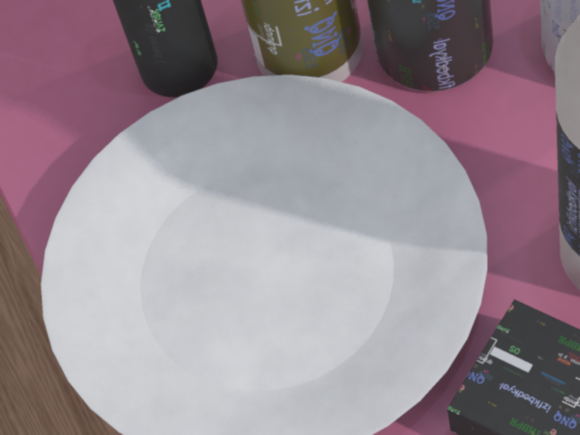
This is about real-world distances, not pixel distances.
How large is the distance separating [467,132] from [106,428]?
876mm

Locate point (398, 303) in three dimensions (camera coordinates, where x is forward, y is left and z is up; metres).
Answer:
(1.049, -0.063, -0.050)

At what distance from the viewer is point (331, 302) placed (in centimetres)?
105.8

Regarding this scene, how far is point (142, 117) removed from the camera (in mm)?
1123

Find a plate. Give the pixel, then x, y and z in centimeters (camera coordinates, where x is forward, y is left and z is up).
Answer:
[264,264], at (107.8, 1.5, -2.8)

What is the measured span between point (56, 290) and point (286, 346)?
0.14 metres

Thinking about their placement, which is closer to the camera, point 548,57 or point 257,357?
point 257,357

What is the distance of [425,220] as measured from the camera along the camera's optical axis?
3.508 feet

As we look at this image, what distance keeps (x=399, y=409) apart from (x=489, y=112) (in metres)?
0.22

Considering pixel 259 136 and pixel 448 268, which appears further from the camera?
pixel 259 136

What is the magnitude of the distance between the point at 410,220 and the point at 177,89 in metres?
0.18

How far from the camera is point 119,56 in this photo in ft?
3.87

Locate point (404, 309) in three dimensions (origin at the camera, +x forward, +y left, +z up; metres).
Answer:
(1.045, -0.066, -0.053)

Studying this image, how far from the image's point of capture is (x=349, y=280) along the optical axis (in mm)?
1064

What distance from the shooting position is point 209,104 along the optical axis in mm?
1125

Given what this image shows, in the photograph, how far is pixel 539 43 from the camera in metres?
1.14

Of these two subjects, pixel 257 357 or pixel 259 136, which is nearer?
pixel 257 357

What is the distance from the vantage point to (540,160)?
3.585ft
